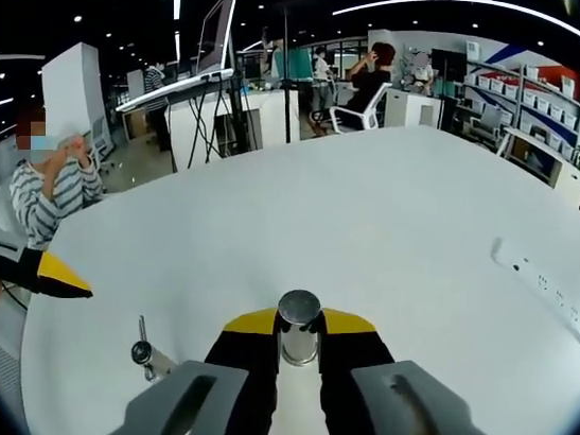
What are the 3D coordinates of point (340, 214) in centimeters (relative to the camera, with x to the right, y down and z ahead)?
(6.0, -0.3, 25.9)

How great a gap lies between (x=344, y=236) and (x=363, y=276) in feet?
0.18

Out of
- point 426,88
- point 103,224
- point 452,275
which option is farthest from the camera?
point 426,88

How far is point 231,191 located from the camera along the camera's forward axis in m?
0.31

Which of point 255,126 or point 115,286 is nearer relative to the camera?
point 115,286

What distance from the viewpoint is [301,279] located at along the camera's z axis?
7.32 inches

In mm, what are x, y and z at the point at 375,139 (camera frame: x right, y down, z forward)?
(218, -196, 514)

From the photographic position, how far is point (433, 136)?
58.3 centimetres

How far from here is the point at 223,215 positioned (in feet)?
0.87

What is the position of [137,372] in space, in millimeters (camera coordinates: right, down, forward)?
(-112, 117, 106)

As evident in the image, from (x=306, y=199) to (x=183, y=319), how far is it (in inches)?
7.98

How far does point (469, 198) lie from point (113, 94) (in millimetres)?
5254

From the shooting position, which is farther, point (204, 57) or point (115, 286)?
point (204, 57)

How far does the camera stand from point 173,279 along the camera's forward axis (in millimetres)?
185

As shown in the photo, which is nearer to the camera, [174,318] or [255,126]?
[174,318]

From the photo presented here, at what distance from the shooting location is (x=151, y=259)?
20.5 centimetres

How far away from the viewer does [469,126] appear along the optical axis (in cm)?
298.8

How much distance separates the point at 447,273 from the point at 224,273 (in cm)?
21.4

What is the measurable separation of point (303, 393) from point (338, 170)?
0.32 meters

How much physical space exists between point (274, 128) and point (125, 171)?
2.25 meters

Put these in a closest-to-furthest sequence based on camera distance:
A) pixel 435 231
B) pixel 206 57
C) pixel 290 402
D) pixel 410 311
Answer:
1. pixel 290 402
2. pixel 410 311
3. pixel 435 231
4. pixel 206 57

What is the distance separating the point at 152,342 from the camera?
13.1 centimetres

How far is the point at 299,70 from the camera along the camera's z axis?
1.35m
